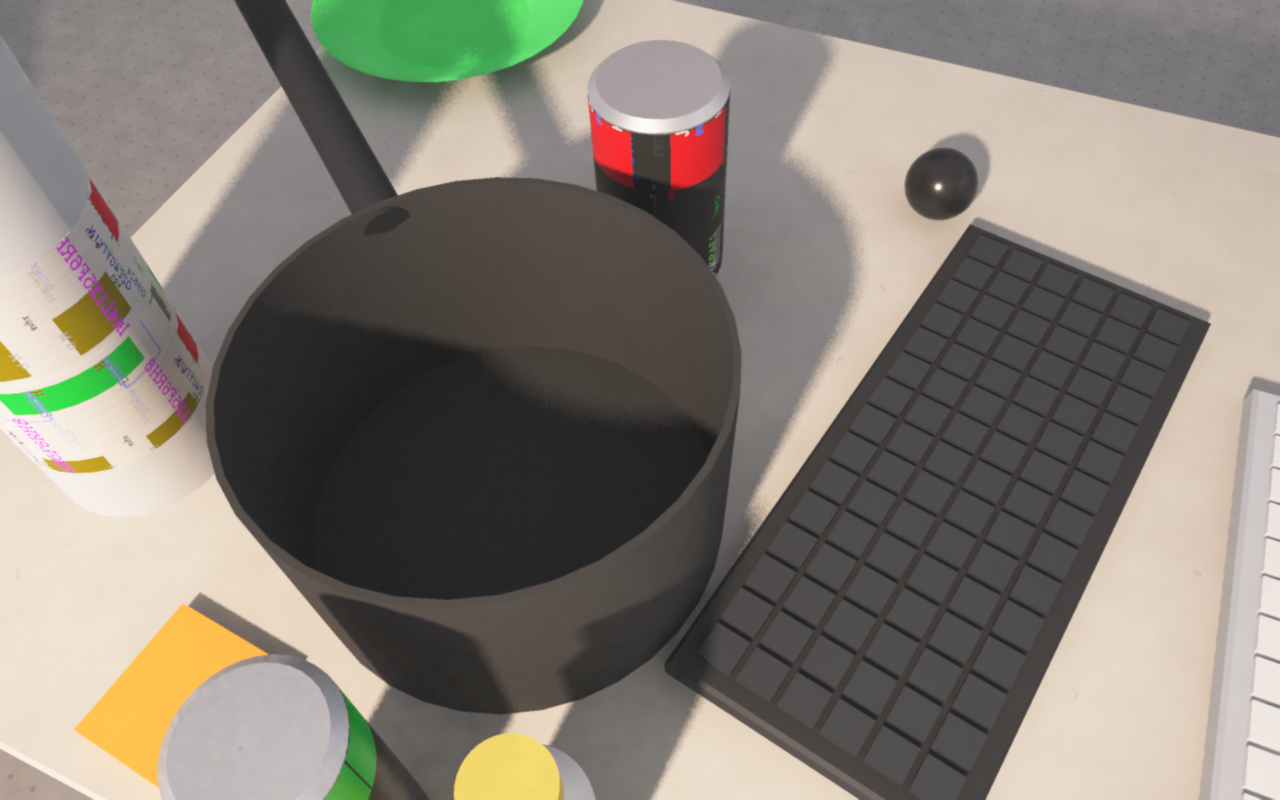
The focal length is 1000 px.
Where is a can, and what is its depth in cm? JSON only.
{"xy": [664, 137], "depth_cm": 44.3}
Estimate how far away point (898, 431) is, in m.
0.47
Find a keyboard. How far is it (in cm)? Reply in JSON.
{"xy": [944, 527], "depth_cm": 43.6}
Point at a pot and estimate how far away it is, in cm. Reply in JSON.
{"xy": [478, 420], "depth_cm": 49.4}
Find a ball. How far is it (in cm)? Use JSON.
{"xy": [941, 184], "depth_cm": 53.7}
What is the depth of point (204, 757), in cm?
27.4
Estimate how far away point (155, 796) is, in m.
0.40
